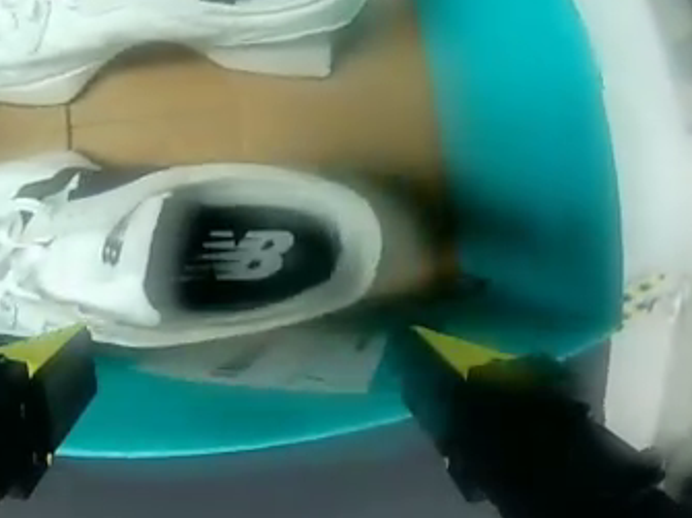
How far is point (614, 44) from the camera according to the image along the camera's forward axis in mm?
387

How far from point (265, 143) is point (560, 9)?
0.191 meters

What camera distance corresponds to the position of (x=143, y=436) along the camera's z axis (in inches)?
5.07

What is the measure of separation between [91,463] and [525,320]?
302 mm

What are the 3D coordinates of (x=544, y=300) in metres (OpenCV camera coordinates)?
(0.108, 0.026, 0.220)

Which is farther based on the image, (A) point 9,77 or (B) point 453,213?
(B) point 453,213

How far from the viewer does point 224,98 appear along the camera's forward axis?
9.95 inches

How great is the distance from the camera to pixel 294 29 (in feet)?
0.649

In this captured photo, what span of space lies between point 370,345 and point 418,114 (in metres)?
0.167

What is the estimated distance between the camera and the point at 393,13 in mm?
277

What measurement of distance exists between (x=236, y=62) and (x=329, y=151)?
8.2 centimetres

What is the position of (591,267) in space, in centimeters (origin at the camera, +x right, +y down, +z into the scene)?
(11.7, 0.9, 18.3)

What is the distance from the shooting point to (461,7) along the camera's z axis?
0.753 feet

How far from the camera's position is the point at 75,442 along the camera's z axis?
11.8 cm

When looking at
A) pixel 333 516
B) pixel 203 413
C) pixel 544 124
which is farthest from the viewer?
pixel 333 516

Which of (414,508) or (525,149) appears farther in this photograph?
(414,508)

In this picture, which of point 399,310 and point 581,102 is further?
point 399,310

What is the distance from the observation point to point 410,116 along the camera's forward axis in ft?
0.946

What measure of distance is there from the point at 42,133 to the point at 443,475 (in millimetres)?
411

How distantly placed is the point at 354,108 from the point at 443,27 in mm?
83

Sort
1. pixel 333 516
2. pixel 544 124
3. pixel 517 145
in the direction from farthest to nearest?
pixel 333 516
pixel 517 145
pixel 544 124

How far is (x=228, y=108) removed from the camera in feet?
0.835

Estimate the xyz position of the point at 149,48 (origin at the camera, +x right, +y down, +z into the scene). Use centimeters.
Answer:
(-12.3, -13.4, 23.5)
